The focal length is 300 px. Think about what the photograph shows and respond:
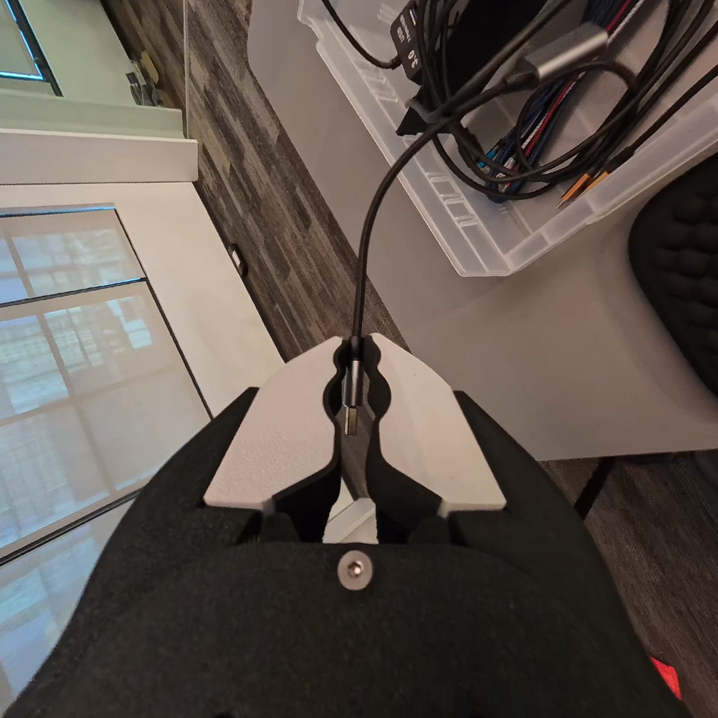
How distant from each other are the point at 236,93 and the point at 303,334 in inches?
62.00

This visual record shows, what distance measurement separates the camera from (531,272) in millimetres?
291

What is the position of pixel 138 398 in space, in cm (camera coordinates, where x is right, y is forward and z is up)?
(-160.7, 219.2, -28.7)

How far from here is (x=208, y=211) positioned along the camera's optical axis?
297.1 cm

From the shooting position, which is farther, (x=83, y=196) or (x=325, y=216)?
(x=83, y=196)

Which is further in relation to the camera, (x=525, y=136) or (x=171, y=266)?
(x=171, y=266)

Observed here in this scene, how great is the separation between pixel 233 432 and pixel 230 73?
2627 millimetres

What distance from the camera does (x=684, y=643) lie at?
0.988 metres

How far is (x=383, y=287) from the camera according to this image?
0.448 meters

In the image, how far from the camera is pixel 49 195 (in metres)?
2.322

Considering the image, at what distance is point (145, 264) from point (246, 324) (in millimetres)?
913

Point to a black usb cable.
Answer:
(365,252)

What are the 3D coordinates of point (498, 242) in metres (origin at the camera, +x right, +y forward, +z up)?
(0.121, 0.261, 0.101)

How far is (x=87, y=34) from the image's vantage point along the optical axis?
2.954 m

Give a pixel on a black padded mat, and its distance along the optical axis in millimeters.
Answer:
(684, 272), 204 millimeters

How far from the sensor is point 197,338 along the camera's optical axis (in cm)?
244.7

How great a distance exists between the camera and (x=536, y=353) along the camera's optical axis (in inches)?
12.37

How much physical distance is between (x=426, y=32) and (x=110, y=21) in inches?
200.62

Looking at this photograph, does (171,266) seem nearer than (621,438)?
No
